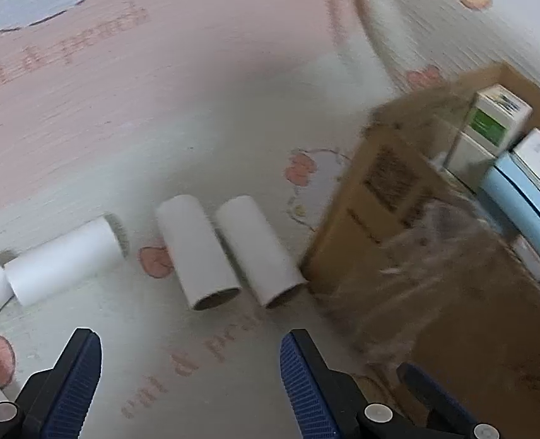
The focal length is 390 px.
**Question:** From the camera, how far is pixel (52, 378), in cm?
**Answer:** approximately 7.6cm

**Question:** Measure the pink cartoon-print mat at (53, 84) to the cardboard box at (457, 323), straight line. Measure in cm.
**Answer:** approximately 40.4cm

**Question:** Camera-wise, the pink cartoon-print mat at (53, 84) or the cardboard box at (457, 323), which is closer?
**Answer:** the cardboard box

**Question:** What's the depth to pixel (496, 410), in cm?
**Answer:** approximately 20.1cm

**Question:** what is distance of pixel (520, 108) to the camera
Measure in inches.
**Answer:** approximately 11.9in

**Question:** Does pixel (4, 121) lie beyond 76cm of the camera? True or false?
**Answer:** false

